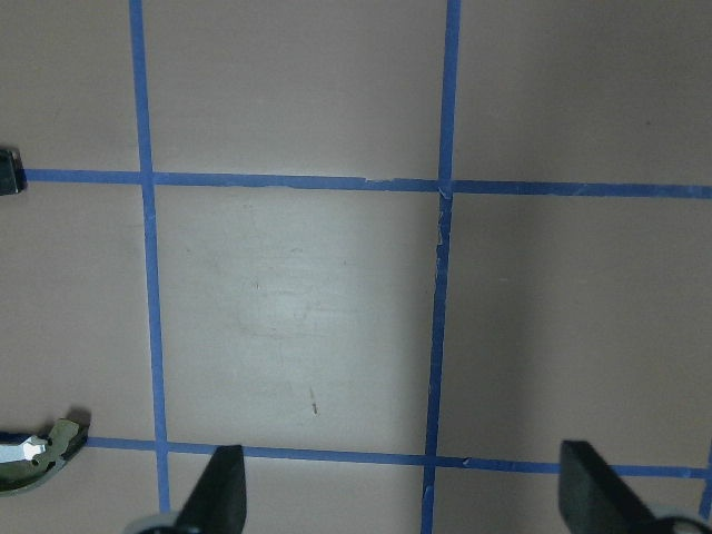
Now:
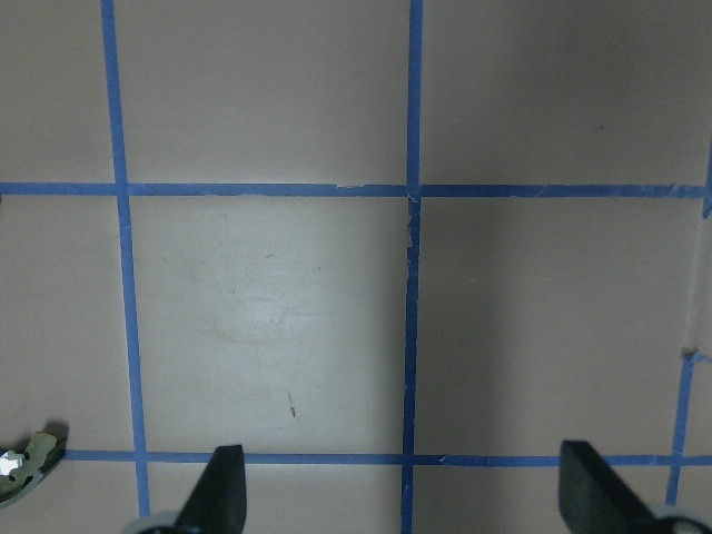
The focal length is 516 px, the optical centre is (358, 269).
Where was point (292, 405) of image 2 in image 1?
[313, 401]
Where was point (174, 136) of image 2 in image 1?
[200, 124]
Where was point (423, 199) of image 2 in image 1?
[455, 195]
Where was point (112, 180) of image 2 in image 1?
[138, 169]
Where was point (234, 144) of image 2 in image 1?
[261, 134]
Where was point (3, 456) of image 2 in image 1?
[27, 441]
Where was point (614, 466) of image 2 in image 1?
[645, 477]
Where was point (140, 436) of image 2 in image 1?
[161, 426]
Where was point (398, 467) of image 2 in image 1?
[420, 468]
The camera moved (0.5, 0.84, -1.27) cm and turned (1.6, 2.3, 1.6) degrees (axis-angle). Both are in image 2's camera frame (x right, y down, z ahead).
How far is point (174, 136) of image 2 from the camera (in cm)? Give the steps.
Match in image 1: (200, 124)
Lens distortion: small
With the camera's turn undone = (200, 124) rotated by (-1.6, -2.3, -1.6) degrees = (174, 142)
Parallax in y = 142 − 136 = 6 px, too small to triangulate
Estimated depth ≈ 41.7 cm
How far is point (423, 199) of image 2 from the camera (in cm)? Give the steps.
Match in image 1: (455, 195)
Lens distortion: small
With the camera's turn undone = (455, 195) rotated by (-1.6, -2.3, -1.6) degrees = (432, 208)
Parallax in x = 432 − 423 = 9 px, too small to triangulate
Estimated depth ≈ 42.4 cm
